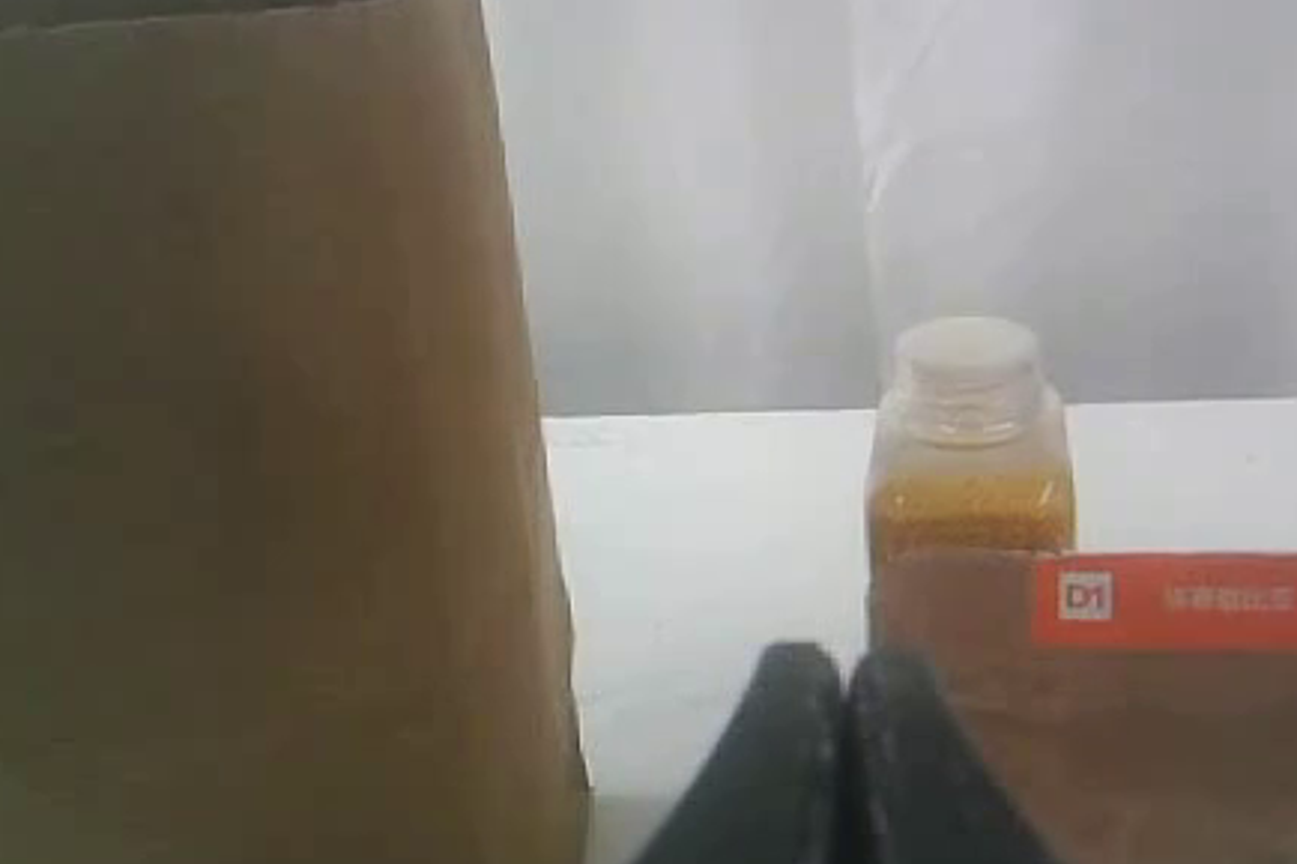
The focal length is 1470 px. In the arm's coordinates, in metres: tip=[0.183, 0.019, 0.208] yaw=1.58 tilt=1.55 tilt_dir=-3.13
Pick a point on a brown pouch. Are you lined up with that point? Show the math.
Brown pouch: pixel (1289, 817)
Where the gripper would land if it went straight down: below the image
Error right in the image ≈ 0.066 m
Error up in the image ≈ 0.091 m
Image right, in the arm's axes = (cos(yaw), sin(yaw)) = (cos(1.58), sin(1.58)) = (-0.009, 1.000)
Image up, in the arm's axes = (-sin(yaw), cos(yaw)) = (-1.000, -0.009)
Move = error right · image right + error up · image up = 0.066 · (-0.009, 1.000) + 0.091 · (-1.000, -0.009) = (-0.092, 0.065) m
New position = tip + move = (0.183, 0.019) + (-0.092, 0.065) = (0.091, 0.084) m
Length of the move = √((-0.092)² + 0.065²) = 0.113 m
Lined up (within 0.02 m)? 0.113 ≥ 0.02, so no
